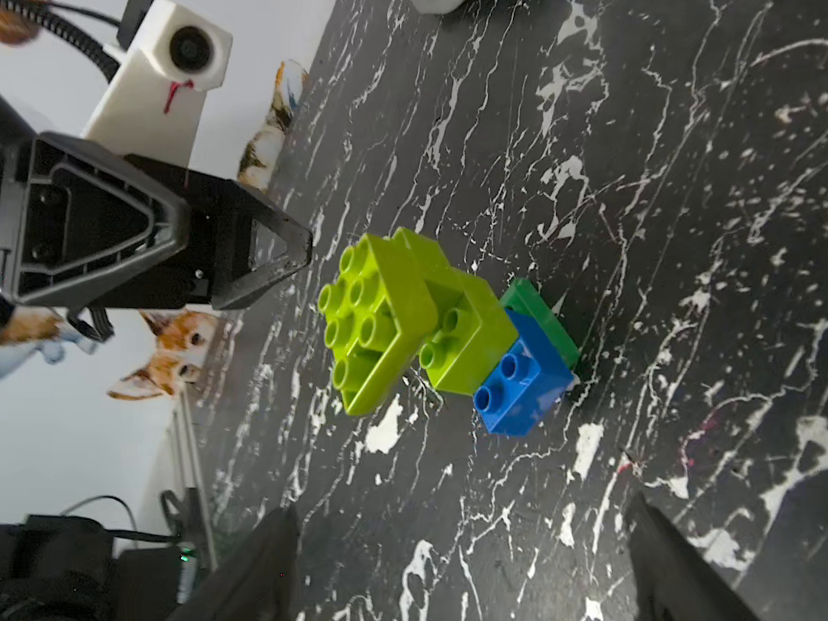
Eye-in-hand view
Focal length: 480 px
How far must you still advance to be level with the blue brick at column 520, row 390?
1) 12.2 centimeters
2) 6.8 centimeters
2
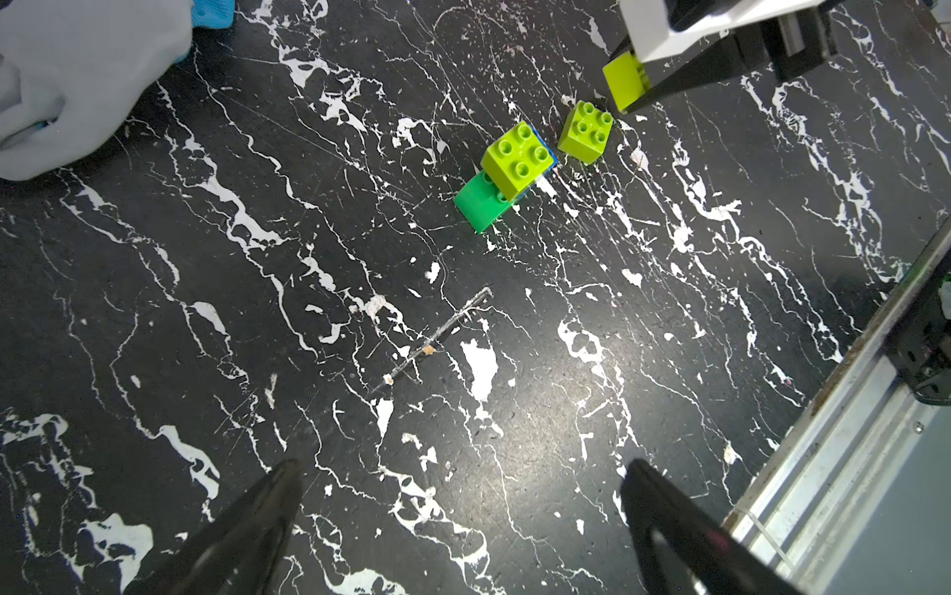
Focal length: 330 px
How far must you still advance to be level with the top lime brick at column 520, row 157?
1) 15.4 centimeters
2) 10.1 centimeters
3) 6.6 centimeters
1
